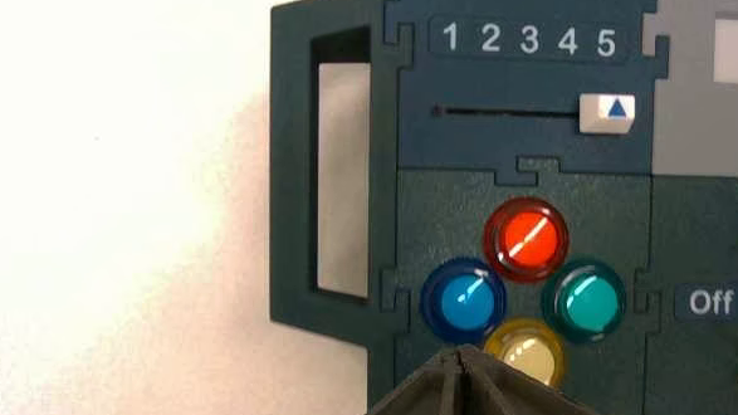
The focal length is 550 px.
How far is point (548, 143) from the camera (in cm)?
20.7
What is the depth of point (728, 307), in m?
0.216
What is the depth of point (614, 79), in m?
0.208
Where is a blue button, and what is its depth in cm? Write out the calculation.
Pixel: (463, 301)
Edges: (420, 300), (506, 300)
Size in the image = 506 - 420 = 86 px
Real size: about 3.2 cm
Depth = focal length * real size / size in the image = 550 * 3.2 / 86 = 20.5 cm
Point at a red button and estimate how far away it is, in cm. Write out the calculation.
Pixel: (526, 239)
Edges: (495, 270), (556, 209)
Size in the image = sqrt((556 - 495)^2 + (270 - 209)^2) = 86 px
Real size: about 3.2 cm
Depth = focal length * real size / size in the image = 550 * 3.2 / 86 = 20.5 cm
